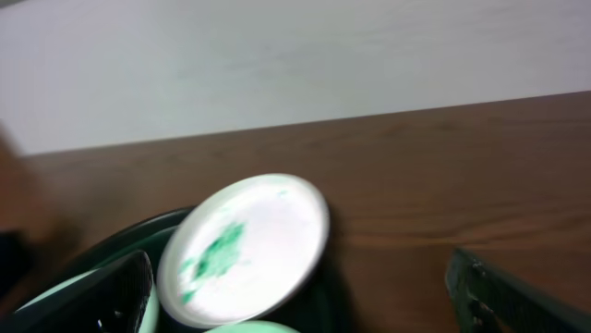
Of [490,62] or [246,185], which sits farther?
[490,62]

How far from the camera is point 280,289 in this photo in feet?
0.87

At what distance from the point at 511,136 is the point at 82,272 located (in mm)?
598

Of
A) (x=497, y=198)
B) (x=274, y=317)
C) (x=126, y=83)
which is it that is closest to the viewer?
(x=274, y=317)

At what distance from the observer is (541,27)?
1.495 feet

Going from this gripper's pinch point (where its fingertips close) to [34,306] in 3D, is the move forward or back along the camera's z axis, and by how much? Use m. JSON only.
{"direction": "back", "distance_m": 0.033}

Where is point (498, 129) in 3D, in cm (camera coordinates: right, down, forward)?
(31.1, -5.5, 45.0)

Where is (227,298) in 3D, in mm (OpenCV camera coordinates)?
(-60, 123, 276)

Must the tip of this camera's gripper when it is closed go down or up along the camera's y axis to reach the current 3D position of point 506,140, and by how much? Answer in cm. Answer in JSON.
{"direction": "up", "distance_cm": 7.0}

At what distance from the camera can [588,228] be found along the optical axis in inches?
10.80

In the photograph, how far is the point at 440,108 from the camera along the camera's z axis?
1.793ft

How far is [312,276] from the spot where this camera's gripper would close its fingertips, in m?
0.20

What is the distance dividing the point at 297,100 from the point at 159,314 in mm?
441

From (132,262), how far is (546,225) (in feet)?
1.16

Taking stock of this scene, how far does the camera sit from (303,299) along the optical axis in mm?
269

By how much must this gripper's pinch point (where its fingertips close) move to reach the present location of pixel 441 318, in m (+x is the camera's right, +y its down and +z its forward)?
(0.117, 0.085, 0.138)

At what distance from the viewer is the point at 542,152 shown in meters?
0.38

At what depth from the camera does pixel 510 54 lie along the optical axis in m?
0.48

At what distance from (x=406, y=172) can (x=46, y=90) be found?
858 millimetres

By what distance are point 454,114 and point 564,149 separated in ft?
0.56

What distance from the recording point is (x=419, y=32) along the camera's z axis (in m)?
0.49

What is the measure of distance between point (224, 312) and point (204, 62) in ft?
1.62

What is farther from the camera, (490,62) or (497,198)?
(490,62)

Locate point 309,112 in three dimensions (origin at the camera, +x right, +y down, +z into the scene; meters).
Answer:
(0.034, -0.107, 0.610)

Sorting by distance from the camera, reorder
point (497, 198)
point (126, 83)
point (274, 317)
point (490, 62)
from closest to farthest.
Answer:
point (274, 317)
point (497, 198)
point (490, 62)
point (126, 83)

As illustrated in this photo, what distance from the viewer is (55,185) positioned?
0.61 meters
